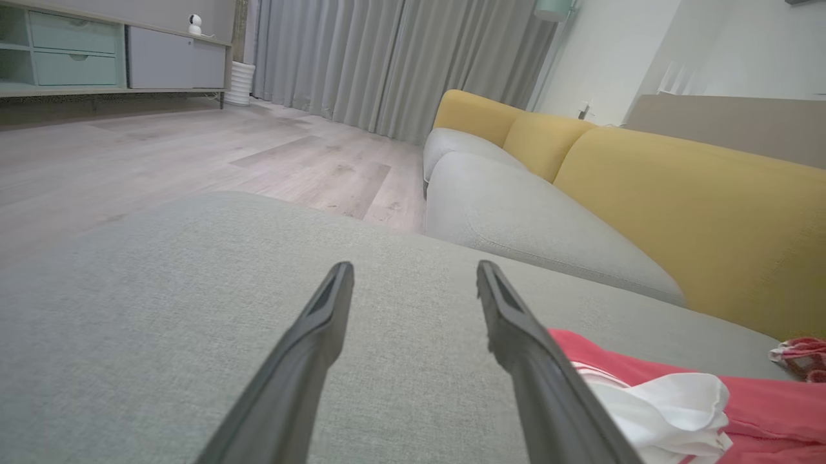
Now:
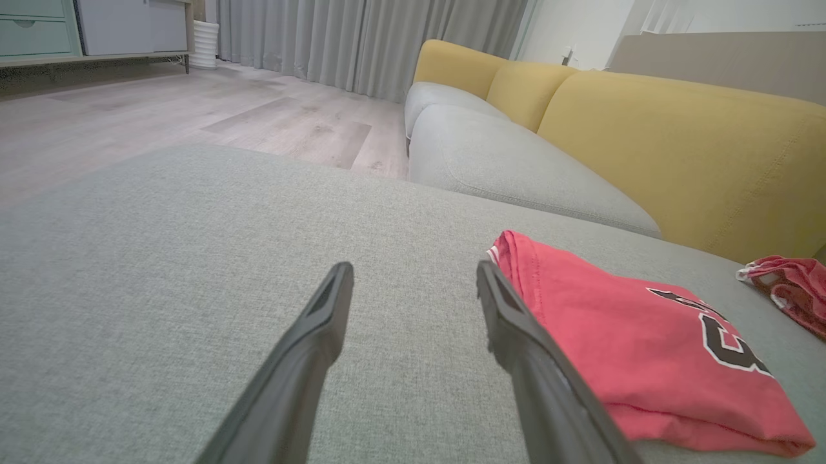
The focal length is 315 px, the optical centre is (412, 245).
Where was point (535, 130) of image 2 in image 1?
[552, 180]
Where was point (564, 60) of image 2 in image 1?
[580, 114]
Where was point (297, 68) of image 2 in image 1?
[324, 109]
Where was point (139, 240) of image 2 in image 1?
[168, 304]
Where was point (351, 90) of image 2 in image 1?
[373, 131]
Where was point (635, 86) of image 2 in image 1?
[654, 146]
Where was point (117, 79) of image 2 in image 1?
[156, 111]
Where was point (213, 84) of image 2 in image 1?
[244, 120]
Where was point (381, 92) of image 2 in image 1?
[401, 134]
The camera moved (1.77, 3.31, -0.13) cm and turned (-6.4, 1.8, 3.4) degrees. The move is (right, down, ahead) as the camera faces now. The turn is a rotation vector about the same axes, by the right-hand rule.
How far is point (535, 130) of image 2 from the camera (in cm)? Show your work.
In image 1: (552, 180)
Lens distortion: small
Corrected for the turn = (552, 180) rotated by (6.4, -1.8, -3.4) degrees = (539, 135)
Parallax in y = 135 − 130 = 5 px, too small to triangulate
Depth by eye ≈ 165.9 cm
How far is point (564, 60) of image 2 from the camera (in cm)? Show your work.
In image 1: (580, 114)
Lens distortion: small
Corrected for the turn = (580, 114) rotated by (6.4, -1.8, -3.4) degrees = (567, 63)
Parallax in x = 567 − 564 = 3 px, too small to triangulate
Depth by eye ≈ 209.6 cm
